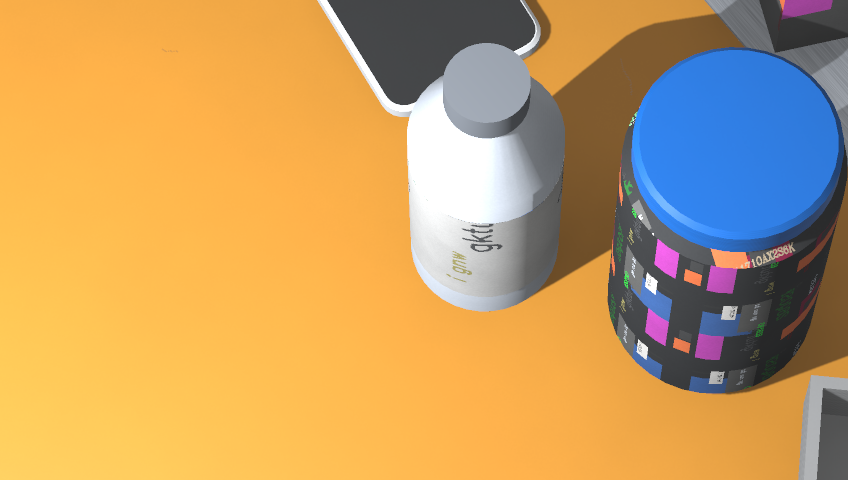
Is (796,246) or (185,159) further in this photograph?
(185,159)

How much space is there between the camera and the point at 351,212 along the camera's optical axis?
130.5 cm

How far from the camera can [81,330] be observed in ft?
4.23

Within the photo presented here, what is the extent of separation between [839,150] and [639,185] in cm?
6.8

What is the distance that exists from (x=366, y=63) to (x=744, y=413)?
19.9 centimetres

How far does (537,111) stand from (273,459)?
17.6 centimetres

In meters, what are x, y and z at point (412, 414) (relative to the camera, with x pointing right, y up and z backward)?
(-0.004, -0.065, -1.274)

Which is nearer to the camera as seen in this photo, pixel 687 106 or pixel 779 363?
pixel 687 106

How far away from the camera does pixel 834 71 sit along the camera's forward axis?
1.32 m

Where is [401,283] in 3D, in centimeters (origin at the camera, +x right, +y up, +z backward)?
(-0.8, -1.6, -129.4)

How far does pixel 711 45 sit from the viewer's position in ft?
4.37

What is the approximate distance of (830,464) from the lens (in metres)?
1.26

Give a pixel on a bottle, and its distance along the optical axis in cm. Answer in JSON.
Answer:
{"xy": [485, 180], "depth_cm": 119.0}

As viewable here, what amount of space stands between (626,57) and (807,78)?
0.18m

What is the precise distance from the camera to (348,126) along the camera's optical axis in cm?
131.9

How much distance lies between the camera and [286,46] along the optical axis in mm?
1332

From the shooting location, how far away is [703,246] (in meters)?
1.15
